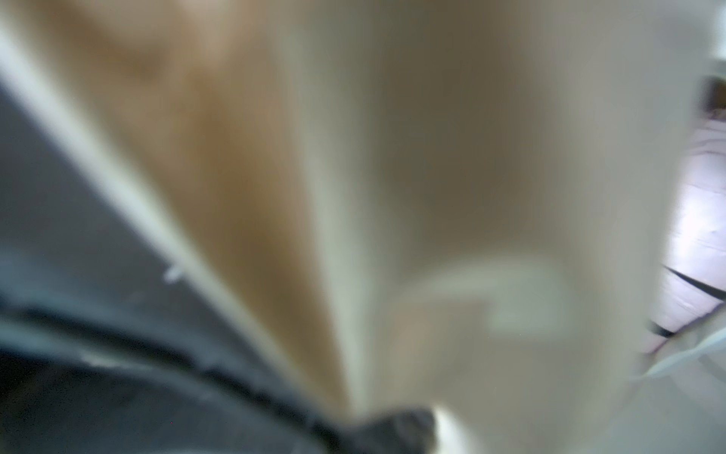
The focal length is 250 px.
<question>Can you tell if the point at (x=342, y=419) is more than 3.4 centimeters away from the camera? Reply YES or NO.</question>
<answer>YES.</answer>
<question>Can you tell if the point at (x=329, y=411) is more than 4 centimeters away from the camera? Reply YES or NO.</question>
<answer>YES.</answer>
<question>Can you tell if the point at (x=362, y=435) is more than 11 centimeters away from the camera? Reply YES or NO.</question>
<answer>NO.</answer>
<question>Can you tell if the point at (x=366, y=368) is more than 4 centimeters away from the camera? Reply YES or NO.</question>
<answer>YES.</answer>
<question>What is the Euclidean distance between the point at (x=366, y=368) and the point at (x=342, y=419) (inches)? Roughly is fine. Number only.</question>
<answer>1</answer>
